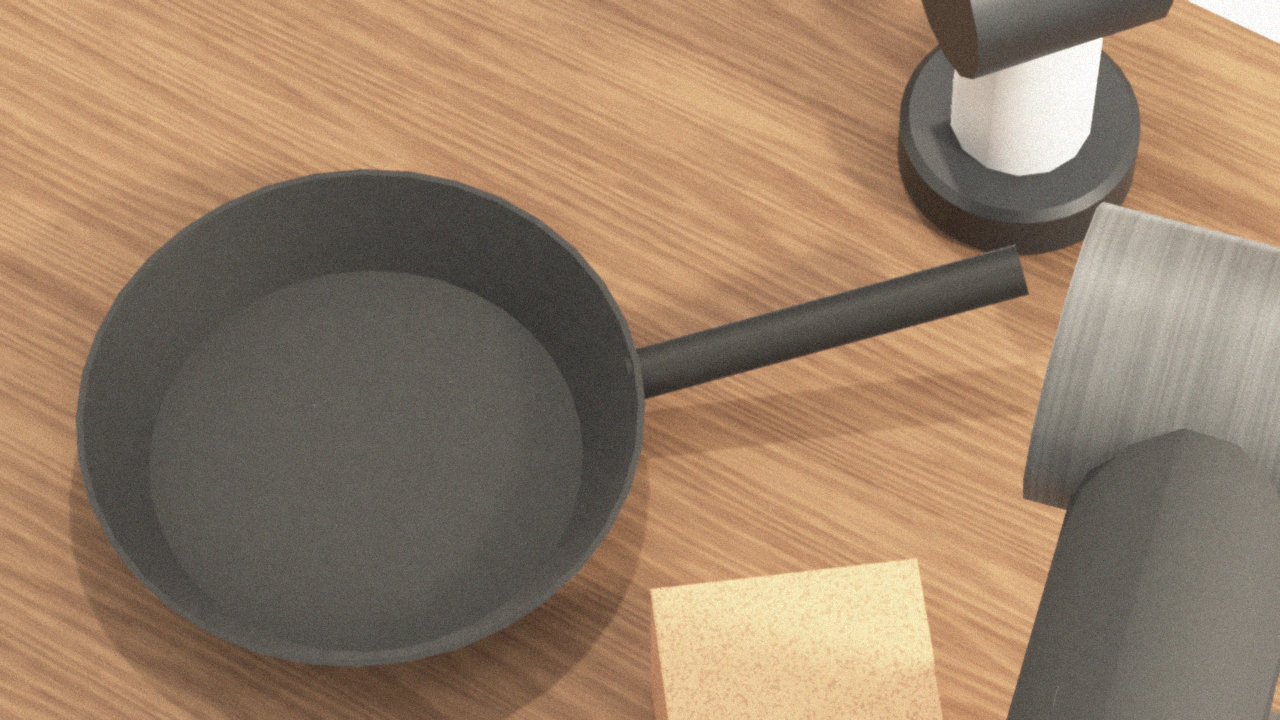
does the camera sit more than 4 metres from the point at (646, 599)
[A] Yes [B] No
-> [B]
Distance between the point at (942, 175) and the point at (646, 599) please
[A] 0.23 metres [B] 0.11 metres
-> [A]
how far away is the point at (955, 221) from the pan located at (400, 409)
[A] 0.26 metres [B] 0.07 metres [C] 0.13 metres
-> [A]
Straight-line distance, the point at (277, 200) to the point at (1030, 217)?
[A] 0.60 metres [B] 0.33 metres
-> [B]
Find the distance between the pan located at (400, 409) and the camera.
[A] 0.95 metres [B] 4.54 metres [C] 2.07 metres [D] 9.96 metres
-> [C]
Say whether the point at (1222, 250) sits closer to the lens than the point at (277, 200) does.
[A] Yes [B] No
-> [A]
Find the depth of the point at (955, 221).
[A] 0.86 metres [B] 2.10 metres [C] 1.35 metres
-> [B]
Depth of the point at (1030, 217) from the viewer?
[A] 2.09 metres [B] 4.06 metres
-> [A]
